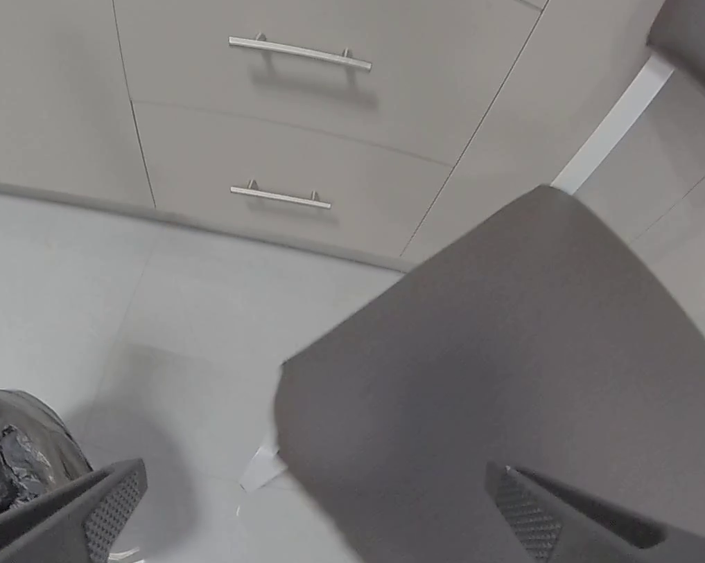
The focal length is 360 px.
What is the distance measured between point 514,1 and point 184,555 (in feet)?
2.628

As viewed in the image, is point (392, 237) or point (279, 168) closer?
point (279, 168)

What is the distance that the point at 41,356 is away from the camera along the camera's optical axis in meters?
0.491

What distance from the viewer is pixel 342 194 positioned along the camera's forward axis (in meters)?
0.532

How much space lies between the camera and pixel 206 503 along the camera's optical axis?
0.464 m

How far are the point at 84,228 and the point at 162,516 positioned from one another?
59.6 centimetres

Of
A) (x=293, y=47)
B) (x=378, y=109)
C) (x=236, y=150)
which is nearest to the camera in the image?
(x=293, y=47)

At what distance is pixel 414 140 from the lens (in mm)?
440

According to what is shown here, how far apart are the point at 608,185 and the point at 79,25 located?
741 millimetres

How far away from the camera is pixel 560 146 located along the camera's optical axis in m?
0.418

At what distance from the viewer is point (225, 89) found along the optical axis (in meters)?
0.391

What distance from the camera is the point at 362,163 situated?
0.480 m

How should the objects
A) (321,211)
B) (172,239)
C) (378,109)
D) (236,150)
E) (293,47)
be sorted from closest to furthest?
1. (293,47)
2. (378,109)
3. (236,150)
4. (321,211)
5. (172,239)

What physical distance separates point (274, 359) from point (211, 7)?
1.748ft

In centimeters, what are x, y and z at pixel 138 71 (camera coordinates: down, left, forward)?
(-26.6, 26.0, 36.2)

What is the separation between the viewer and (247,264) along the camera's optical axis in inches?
27.71

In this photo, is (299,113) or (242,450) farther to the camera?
(242,450)

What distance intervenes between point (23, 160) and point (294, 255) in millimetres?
569

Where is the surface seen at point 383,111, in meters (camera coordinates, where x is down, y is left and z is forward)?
(-0.204, -0.040, 0.411)

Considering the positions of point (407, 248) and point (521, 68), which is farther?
point (407, 248)

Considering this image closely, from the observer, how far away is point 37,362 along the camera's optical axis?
0.482 metres

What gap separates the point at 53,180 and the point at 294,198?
0.470m

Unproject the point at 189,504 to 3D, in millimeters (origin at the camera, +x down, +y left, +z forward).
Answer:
(342, 241, 455)
